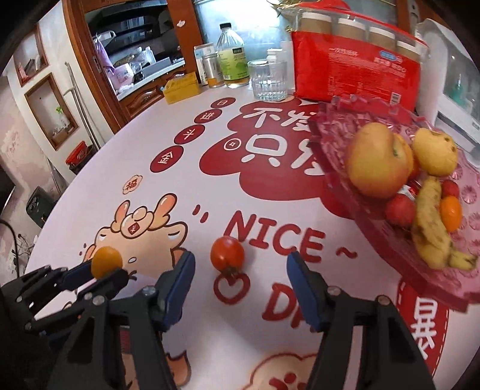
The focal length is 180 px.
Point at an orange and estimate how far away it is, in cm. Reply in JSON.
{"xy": [107, 259], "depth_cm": 12.1}
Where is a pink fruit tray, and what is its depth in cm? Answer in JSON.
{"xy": [337, 121], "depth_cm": 16.8}
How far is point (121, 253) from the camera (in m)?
0.176
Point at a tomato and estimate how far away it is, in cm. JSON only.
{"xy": [227, 253], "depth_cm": 13.5}
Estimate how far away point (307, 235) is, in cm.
15.7
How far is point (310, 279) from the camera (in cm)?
8.4
